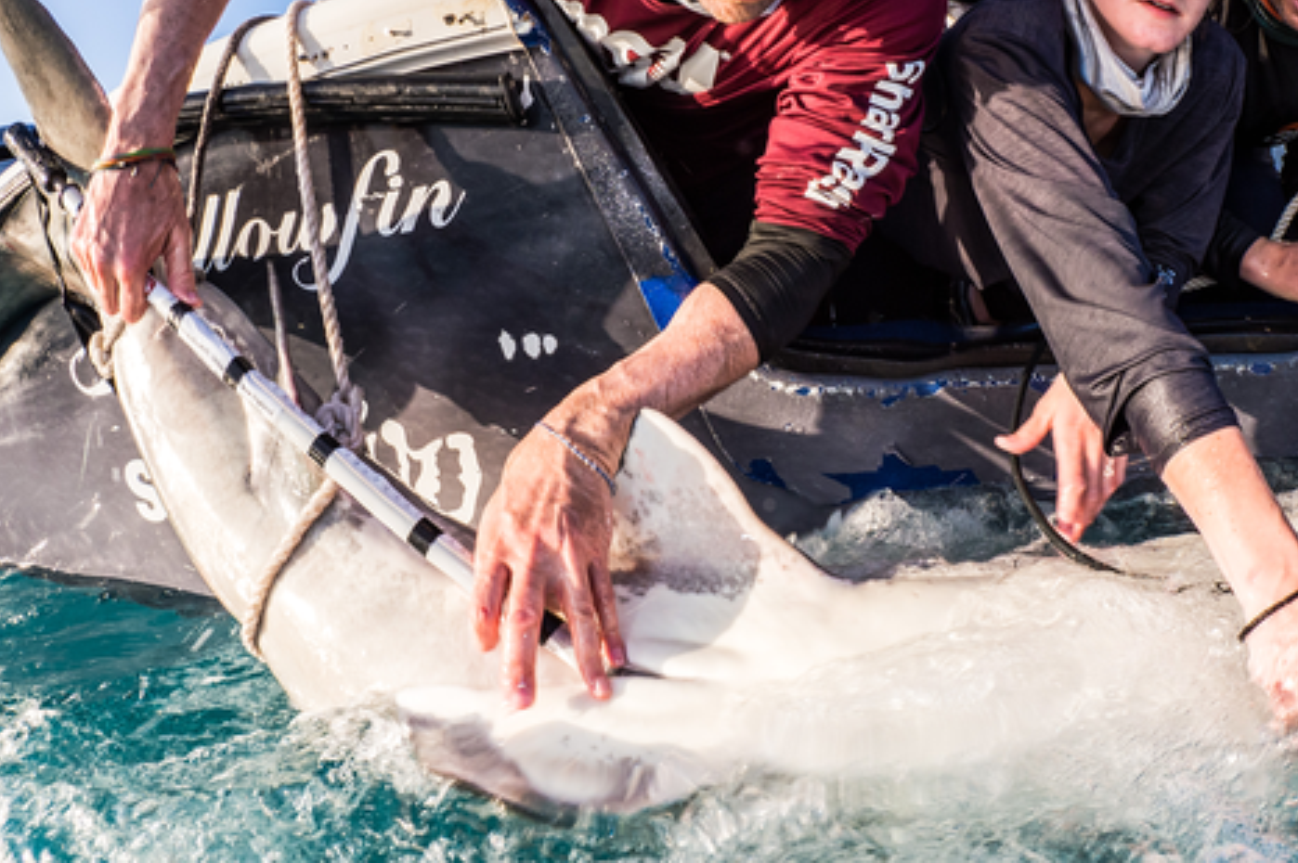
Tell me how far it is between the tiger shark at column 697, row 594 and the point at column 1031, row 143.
About 0.71 meters.
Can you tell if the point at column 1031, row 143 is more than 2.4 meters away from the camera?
no
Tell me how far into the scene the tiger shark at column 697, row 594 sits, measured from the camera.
1.32 meters from the camera.
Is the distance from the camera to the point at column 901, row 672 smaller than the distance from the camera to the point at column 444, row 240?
yes
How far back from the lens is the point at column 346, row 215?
Looks like 1.74 meters.
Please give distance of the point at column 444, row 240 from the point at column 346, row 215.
About 0.15 meters.
